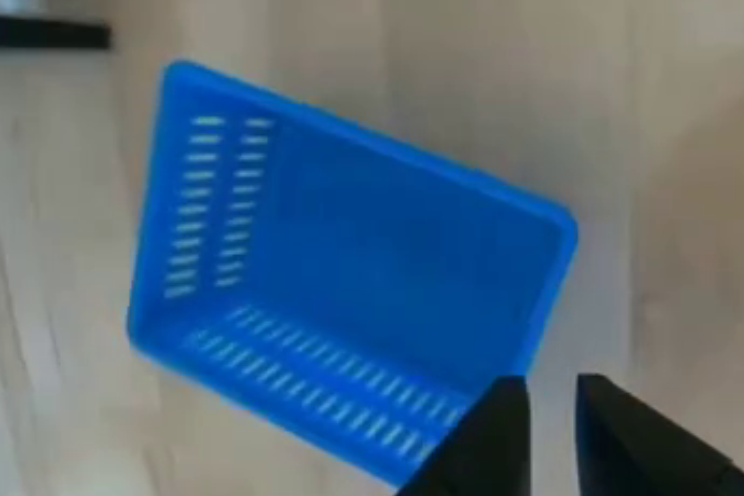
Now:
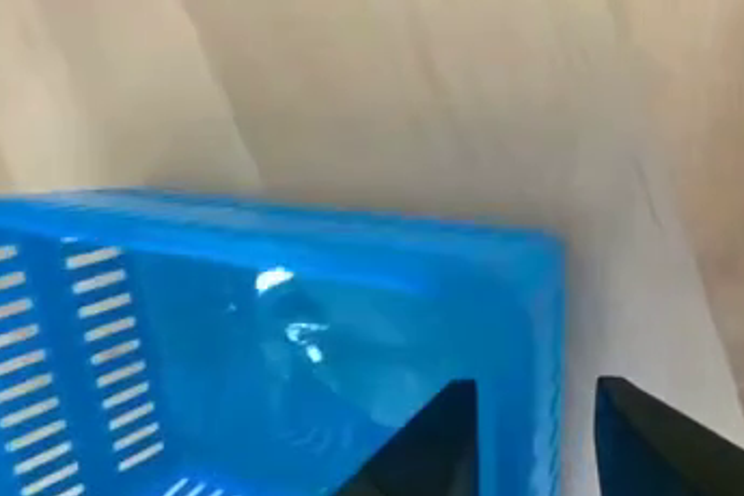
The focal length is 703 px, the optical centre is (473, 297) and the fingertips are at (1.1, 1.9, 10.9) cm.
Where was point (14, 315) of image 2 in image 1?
[206, 162]
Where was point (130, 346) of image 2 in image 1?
[251, 204]
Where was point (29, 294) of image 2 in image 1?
[216, 151]
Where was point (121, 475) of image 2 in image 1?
[215, 288]
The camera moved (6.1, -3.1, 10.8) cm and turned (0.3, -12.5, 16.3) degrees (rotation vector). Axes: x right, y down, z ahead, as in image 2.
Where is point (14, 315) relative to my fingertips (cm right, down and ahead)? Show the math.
Match in image 1: (206, 162)
Lens distortion: small
Corrected for the turn = (206, 162) rotated by (-0.3, 12.5, -16.3) degrees = (344, 228)
Parallax in x = 344 - 14 = 330 px
Pixels from centre = 344 - 473 = -129 px
Depth = (focal length · move right - pixels from centre · move ahead) / parallax = (703 · 6.1 - (-129) · 10.8) / 330 = (4288.3 - (-1393.2)) / 330 = 5681.5 / 330 = 17.2 cm
Right of the camera ≈ -11.4 cm
Down from the camera ≈ 0.5 cm
Offset = (right, down, depth) - fingertips = (-11.4, 0.5, 17.2) - (1.1, 1.9, 10.9) = (-12.5, -1.4, 6.3) cm
Between the fingers? no
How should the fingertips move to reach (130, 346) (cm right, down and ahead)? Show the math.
Match in image 1: (251, 204)
Lens distortion: small
Corrected for the turn = (251, 204) rotated by (-0.3, 12.5, -16.3) degrees = (394, 254)
Parallax in x = 394 - 130 = 264 px
Pixels from centre = 394 - 473 = -79 px
Depth = (focal length · move right - pixels from centre · move ahead) / parallax = (703 · 6.1 - (-79) · 10.8) / 264 = (4288.3 - (-853.2)) / 264 = 5141.5 / 264 = 19.5 cm
Right of the camera = (x - centre x) · depth / focal length = (130 - 473) · 19.5 / 703 = -9.5 cm
Down from the camera = (y - centre y) · depth / focal length = (346 - 297) · 19.5 / 703 = 1.4 cm
Offset = (right, down, depth) - fingertips = (-9.5, 1.4, 19.5) - (1.1, 1.9, 10.9) = (-10.6, -0.5, 8.6) cm
Between the fingers? no
